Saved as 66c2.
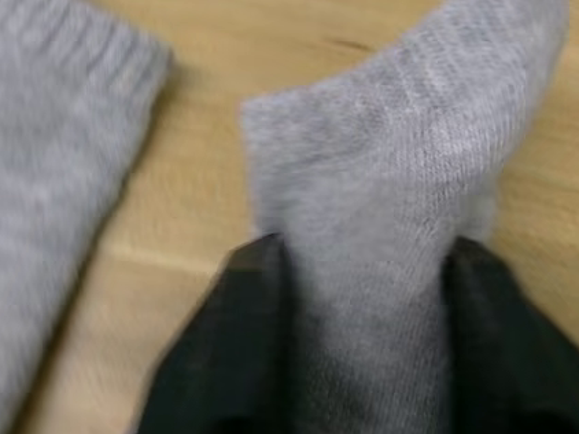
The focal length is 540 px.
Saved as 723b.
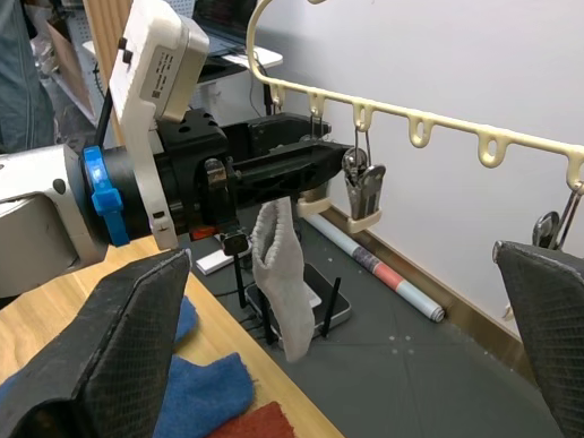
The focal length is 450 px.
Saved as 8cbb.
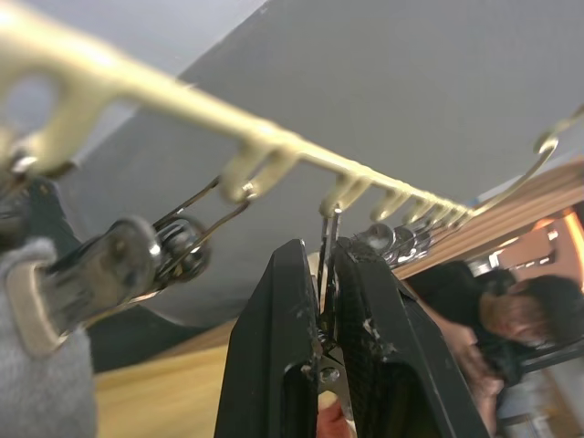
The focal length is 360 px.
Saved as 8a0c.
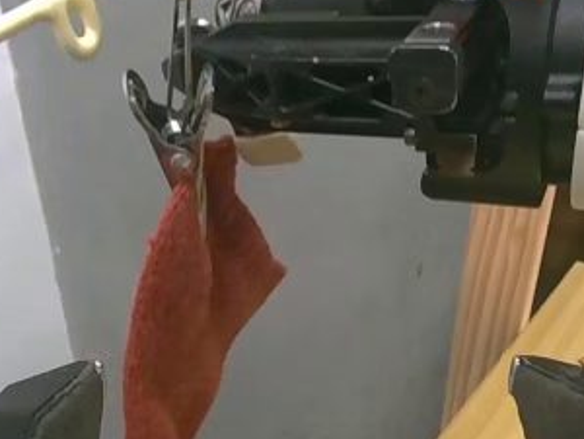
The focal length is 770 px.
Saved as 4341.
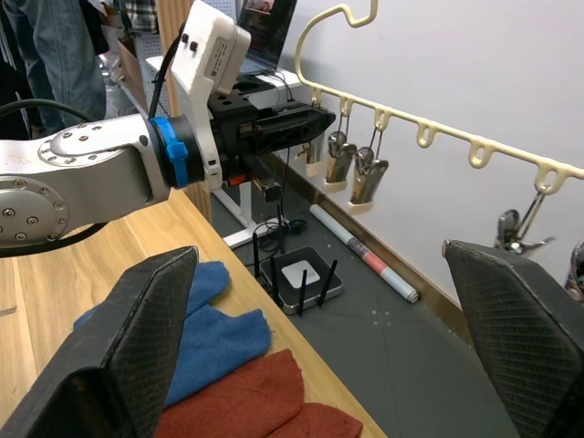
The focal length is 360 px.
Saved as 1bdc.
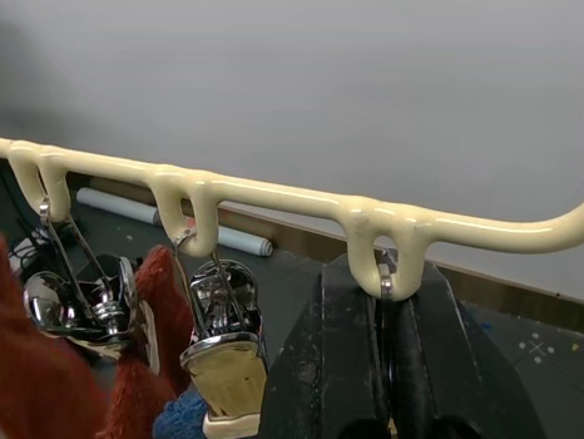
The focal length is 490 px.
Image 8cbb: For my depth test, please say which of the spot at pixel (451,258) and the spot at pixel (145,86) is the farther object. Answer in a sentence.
Comparing the spot at pixel (451,258) with the spot at pixel (145,86), the object at greater depth is the spot at pixel (451,258).
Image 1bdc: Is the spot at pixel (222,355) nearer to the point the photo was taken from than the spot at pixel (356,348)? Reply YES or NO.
NO.
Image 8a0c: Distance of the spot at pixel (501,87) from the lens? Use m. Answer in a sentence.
The spot at pixel (501,87) has a depth from the camera of 0.16 m.
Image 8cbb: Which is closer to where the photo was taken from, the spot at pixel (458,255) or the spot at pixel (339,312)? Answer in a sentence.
Of the spot at pixel (458,255) and the spot at pixel (339,312), nearest the camera position is the spot at pixel (339,312).
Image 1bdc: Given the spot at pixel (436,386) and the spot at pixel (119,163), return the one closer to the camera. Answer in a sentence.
Comparing the spot at pixel (436,386) and the spot at pixel (119,163), the smaller distance from the camera belongs to the spot at pixel (436,386).
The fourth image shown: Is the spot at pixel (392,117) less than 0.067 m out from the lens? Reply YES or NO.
NO.
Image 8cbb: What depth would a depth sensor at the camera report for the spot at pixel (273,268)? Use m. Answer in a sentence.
Relative to the camera, the spot at pixel (273,268) sits at a depth of 0.08 m.
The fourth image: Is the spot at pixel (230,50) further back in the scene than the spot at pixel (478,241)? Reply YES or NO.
NO.
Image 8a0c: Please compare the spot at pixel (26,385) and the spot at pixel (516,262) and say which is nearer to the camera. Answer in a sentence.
Looking at the spot at pixel (26,385) and the spot at pixel (516,262), the camera sits closer to the spot at pixel (26,385).
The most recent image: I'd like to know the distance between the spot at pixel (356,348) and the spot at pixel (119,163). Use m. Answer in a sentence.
The vector from the spot at pixel (356,348) to the spot at pixel (119,163) has a length of 0.06 m.
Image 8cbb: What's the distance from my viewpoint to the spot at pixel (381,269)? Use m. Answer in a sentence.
By my estimate, the spot at pixel (381,269) is 0.08 m from the camera.
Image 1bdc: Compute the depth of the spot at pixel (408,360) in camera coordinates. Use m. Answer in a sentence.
The camera is separated from the spot at pixel (408,360) by 0.07 m.
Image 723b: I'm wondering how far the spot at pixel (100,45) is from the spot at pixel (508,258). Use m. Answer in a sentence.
The estimated distance from the spot at pixel (100,45) to the spot at pixel (508,258) is 0.46 m.
